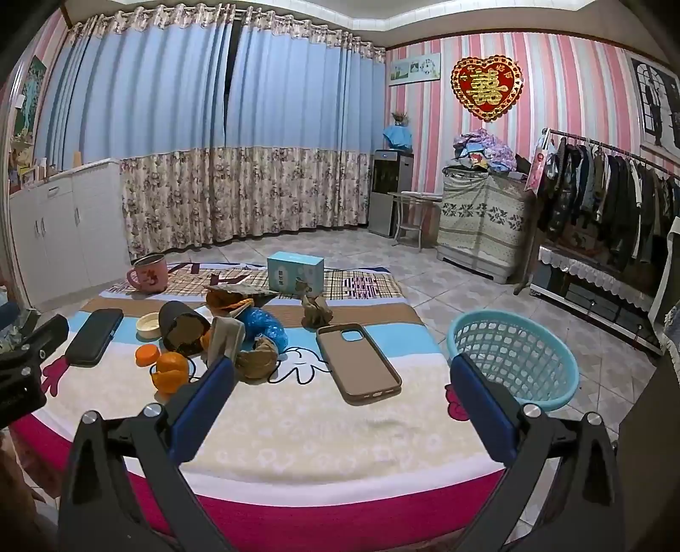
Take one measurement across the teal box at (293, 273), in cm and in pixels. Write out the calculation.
Real span: about 11.7 cm
Edge pixels: (267, 270), (323, 277)
Span in pixels = sqrt((323 - 267)^2 + (277 - 270)^2) = 56 px
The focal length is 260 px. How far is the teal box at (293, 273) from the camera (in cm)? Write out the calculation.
Depth = focal length * real span / span in pixels = 260 * 11.7 / 56 = 54.3 cm
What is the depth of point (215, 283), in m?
0.547
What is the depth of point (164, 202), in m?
1.926
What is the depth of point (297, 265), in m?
0.501
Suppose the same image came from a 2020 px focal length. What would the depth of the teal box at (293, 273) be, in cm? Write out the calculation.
Depth = focal length * real span / span in pixels = 2020 * 11.7 / 56 = 422.0 cm
